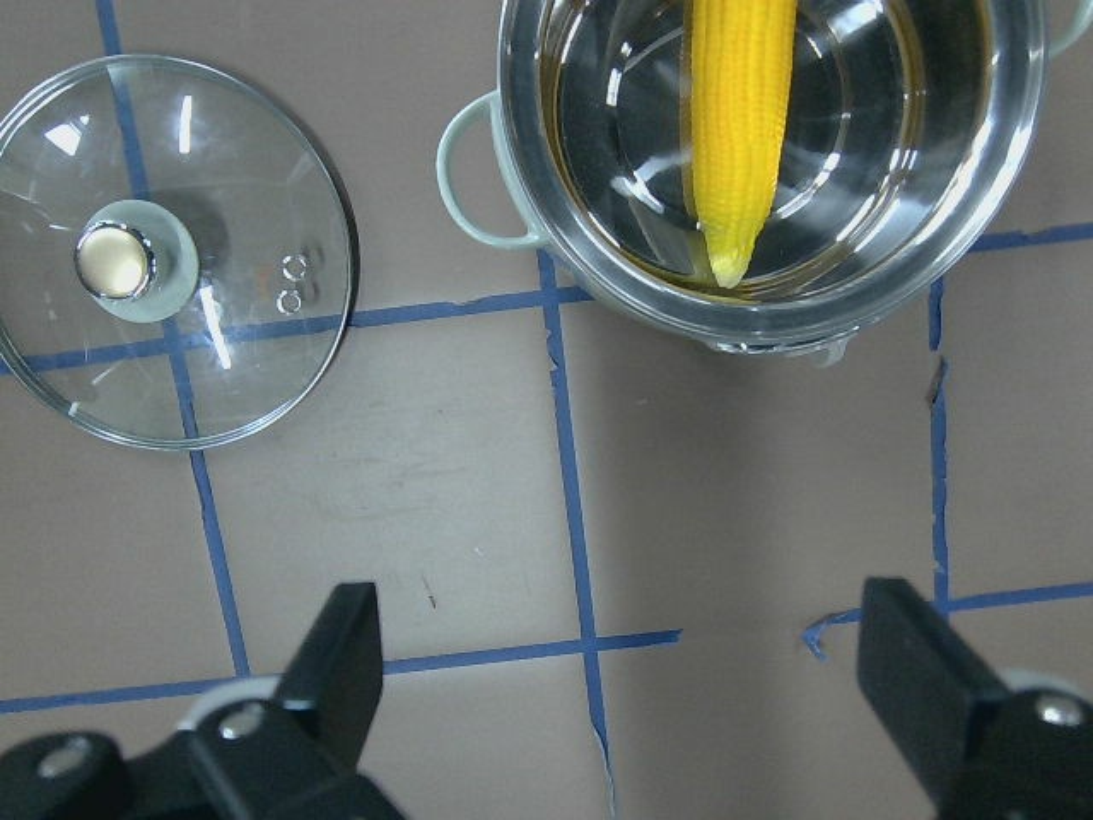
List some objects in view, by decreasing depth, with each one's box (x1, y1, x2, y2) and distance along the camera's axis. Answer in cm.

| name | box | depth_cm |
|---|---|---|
| glass pot lid | [0, 55, 357, 449] | 46.0 |
| silver metal pot | [437, 0, 1093, 359] | 40.5 |
| yellow corn cob | [688, 0, 796, 287] | 38.7 |

